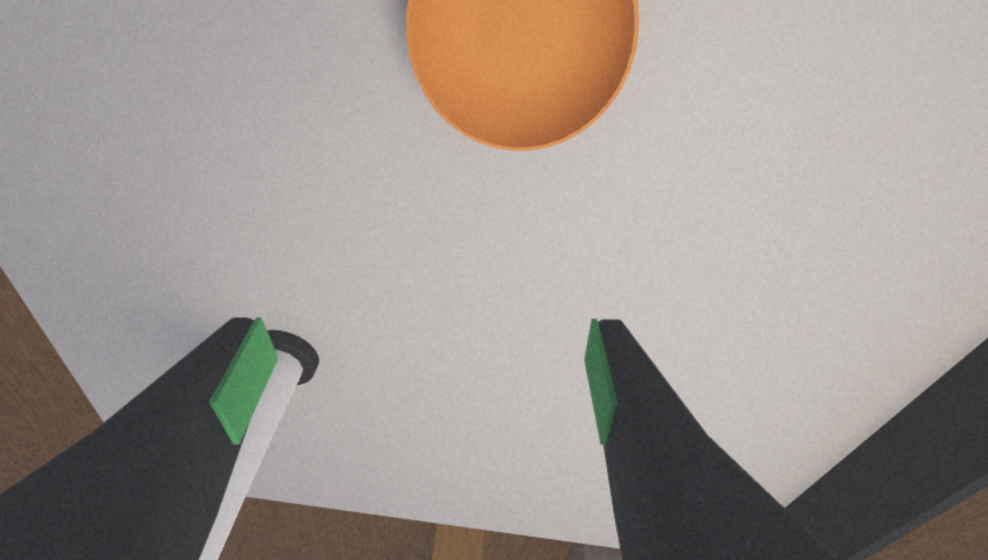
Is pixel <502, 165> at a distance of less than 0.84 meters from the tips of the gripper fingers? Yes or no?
yes
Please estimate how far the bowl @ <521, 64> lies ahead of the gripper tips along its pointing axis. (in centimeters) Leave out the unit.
31.9
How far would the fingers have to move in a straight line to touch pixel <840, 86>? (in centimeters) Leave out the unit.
42.1
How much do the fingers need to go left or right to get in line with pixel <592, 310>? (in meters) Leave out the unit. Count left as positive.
-0.129
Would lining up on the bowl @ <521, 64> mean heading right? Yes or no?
yes
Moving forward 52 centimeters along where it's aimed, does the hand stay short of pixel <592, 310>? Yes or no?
no
